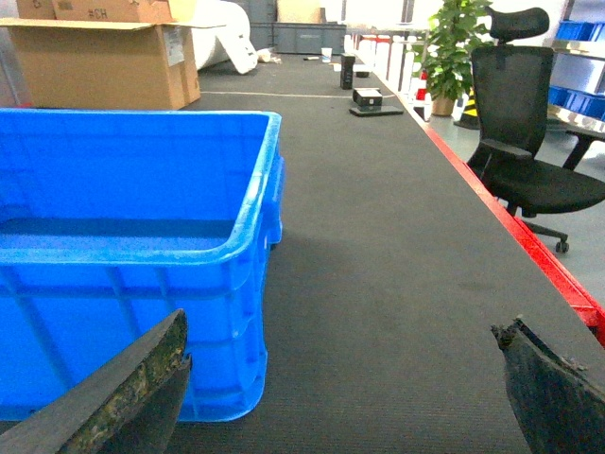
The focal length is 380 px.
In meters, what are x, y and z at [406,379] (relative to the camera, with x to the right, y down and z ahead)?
(0.086, 0.132, 0.341)

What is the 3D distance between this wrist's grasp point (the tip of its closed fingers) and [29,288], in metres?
0.212

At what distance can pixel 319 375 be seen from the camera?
0.344 meters

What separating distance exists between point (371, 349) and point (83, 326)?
0.249m

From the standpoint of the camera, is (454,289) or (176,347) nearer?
(176,347)

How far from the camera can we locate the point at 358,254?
0.515 metres

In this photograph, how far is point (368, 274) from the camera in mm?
475

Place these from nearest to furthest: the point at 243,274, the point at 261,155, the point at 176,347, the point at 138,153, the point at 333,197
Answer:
the point at 176,347
the point at 243,274
the point at 261,155
the point at 138,153
the point at 333,197

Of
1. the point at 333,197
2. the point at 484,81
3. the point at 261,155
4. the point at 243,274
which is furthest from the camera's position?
the point at 484,81

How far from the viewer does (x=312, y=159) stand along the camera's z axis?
2.792 ft

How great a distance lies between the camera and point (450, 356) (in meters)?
0.365

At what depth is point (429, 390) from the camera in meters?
0.333

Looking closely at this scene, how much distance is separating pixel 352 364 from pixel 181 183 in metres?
0.333

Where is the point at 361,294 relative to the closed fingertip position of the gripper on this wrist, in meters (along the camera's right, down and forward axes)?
(0.050, 0.047, 0.339)

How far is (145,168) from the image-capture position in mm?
508

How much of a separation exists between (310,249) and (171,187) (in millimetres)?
211

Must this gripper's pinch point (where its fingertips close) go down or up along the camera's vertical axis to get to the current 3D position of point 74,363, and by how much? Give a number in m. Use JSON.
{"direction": "down", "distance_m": 0.066}

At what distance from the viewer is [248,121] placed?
1.551 feet

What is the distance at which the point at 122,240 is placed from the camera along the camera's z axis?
0.508m

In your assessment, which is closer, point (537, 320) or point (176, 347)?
point (176, 347)

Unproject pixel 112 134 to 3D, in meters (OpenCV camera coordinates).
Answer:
(-0.254, -0.128, 0.482)

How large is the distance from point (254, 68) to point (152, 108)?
1066 mm

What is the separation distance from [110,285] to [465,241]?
1.578 ft

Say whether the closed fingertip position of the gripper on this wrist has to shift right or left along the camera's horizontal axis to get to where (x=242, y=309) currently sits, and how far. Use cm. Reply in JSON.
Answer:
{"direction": "left", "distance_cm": 5.7}

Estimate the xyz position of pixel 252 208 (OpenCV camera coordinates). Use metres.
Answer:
(-0.040, -0.018, 0.264)

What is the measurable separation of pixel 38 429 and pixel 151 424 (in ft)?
0.064

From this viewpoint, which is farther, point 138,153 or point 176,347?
point 138,153
